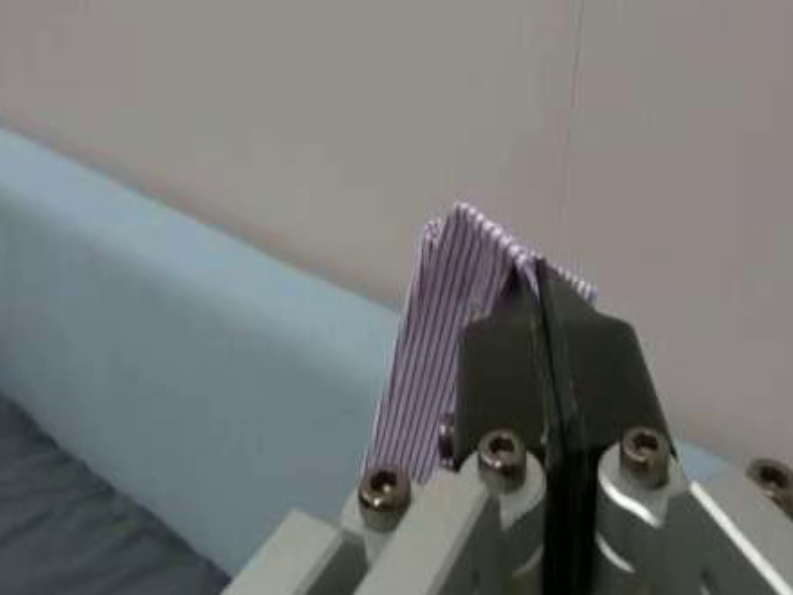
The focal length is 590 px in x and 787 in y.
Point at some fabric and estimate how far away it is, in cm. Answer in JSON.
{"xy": [208, 374], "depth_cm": 79.8}
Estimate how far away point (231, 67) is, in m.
0.79
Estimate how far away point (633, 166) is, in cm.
57.9
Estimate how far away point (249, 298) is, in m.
0.76
